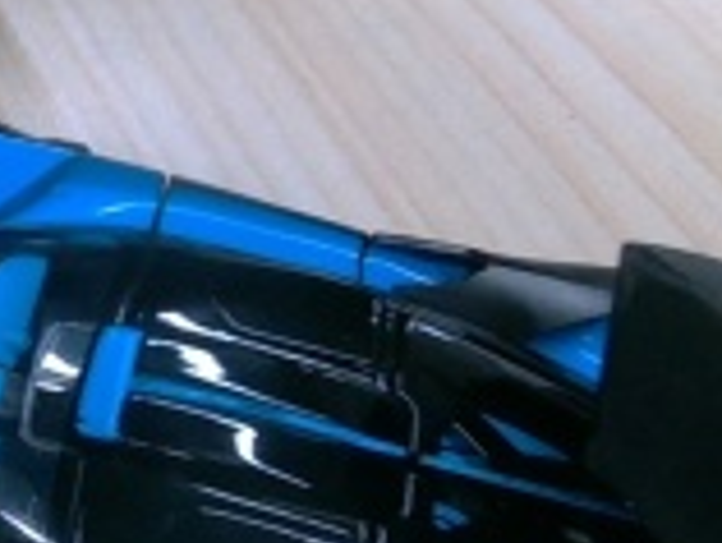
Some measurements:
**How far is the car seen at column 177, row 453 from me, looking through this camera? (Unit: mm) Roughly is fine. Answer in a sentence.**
By my estimate, the car seen at column 177, row 453 is 91 millimeters from the camera.

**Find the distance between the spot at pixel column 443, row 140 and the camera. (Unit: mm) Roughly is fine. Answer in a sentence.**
Along the camera's viewing axis, the spot at pixel column 443, row 140 is 160 millimeters out.

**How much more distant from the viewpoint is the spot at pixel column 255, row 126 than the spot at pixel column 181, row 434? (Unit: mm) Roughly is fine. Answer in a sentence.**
The difference in camera distance, the spot at pixel column 255, row 126 minus the spot at pixel column 181, row 434, is 61 millimeters.

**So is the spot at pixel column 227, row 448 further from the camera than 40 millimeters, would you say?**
yes

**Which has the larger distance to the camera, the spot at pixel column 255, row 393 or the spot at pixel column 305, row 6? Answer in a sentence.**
Of the spot at pixel column 255, row 393 and the spot at pixel column 305, row 6, the more distant from the viewpoint is the spot at pixel column 305, row 6.

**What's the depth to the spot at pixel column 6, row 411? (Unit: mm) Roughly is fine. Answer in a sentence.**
The distance from the camera to the spot at pixel column 6, row 411 comes out to 96 millimeters.

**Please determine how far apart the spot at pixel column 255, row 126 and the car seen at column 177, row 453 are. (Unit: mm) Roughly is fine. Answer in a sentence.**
Measured point to point, the spot at pixel column 255, row 126 and the car seen at column 177, row 453 are 72 millimeters apart.

